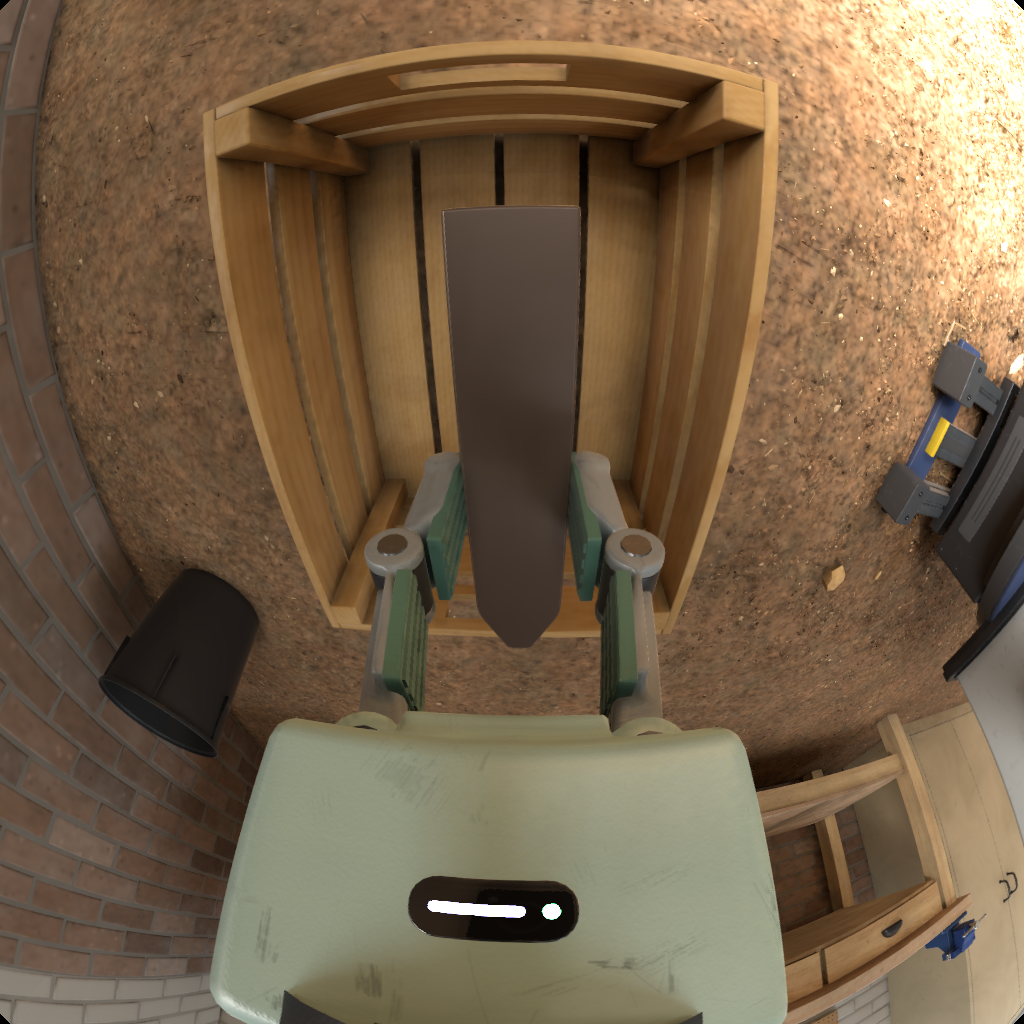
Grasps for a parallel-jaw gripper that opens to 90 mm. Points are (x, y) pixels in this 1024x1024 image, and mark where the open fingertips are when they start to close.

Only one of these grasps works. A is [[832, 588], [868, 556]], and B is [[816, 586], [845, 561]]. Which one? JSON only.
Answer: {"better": "B", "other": "misses"}

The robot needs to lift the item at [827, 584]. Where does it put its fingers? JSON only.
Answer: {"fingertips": [[813, 590], [849, 557]]}

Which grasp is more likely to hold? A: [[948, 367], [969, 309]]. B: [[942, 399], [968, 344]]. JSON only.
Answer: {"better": "B", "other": "slips"}

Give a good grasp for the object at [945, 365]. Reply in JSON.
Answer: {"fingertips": [[949, 402], [970, 347]]}

